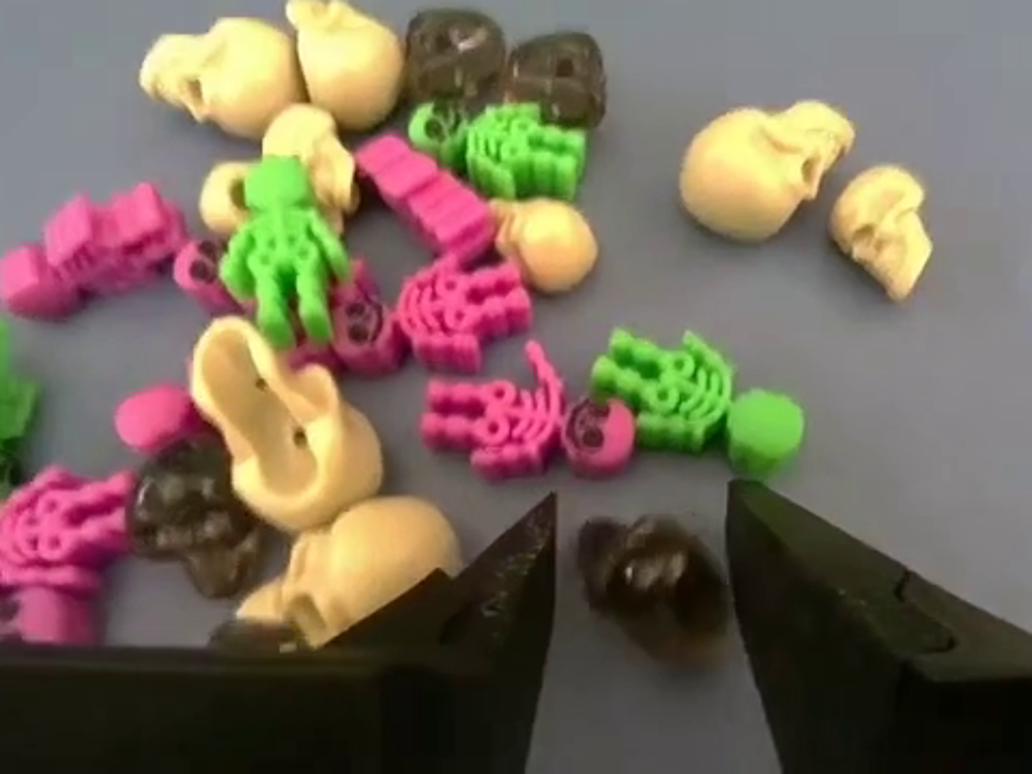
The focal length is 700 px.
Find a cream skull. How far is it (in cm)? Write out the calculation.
Location: (882, 237)
Opposite edges: (849, 184), (927, 261)
Span in the image = √((927 − 849)² + (261 − 184)²) = 110 px
True span ≈ 1.9 cm
Distance = focal length × true span ÷ span in the image = 700 × 1.9 ÷ 110 = 12.1 cm
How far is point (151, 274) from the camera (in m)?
0.132
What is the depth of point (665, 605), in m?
0.097
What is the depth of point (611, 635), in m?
0.105
